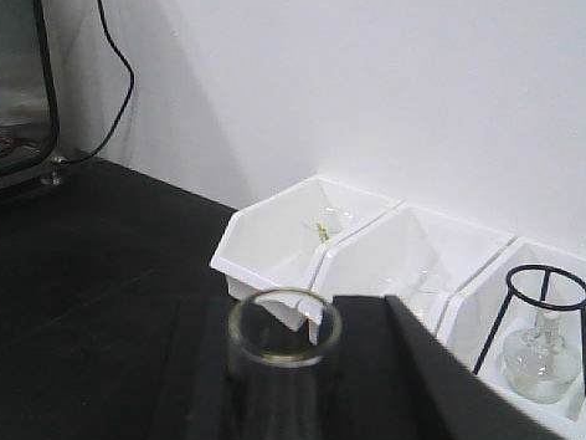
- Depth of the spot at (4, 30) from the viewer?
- 104.3 centimeters
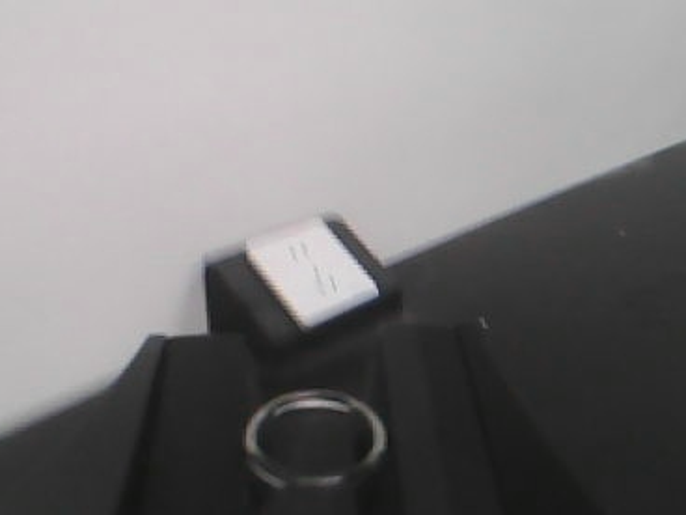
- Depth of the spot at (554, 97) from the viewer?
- 104.7 centimeters
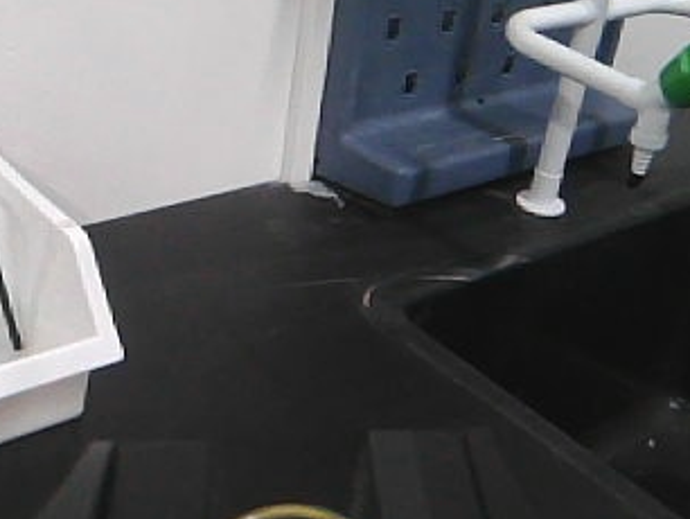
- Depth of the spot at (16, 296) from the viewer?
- 69.7 centimeters
